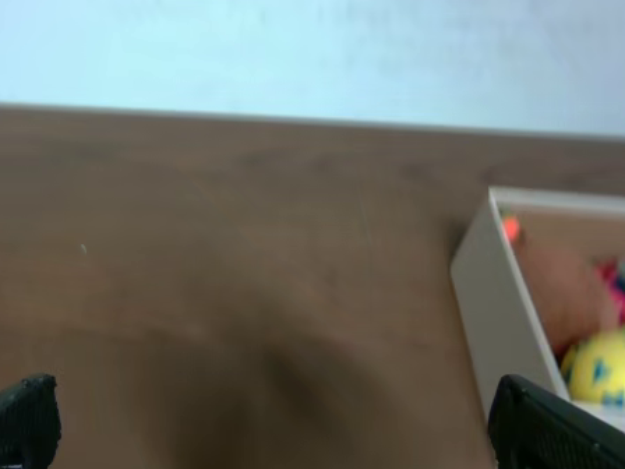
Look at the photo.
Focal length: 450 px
Give me the range from the camera to the spot at pixel (x=169, y=110).
611 mm
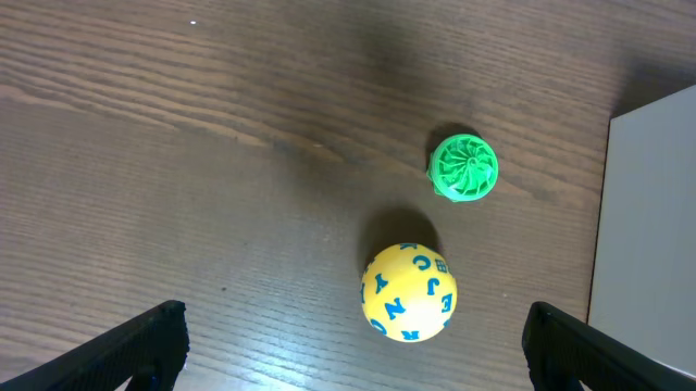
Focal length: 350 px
Give me the range from the camera to the spot at pixel (x=357, y=104).
296 mm
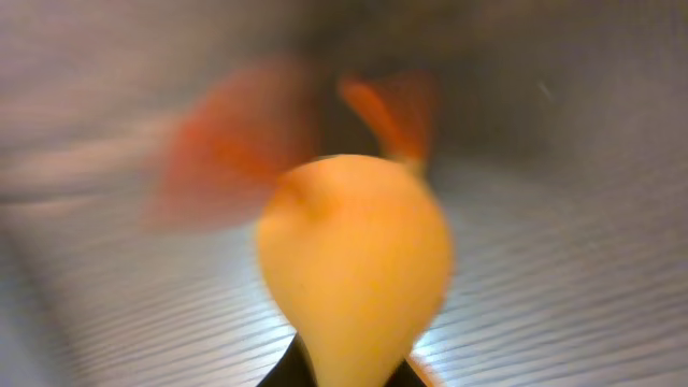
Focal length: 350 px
Give me the range from the camera to the spot at pixel (x=70, y=347).
170 mm
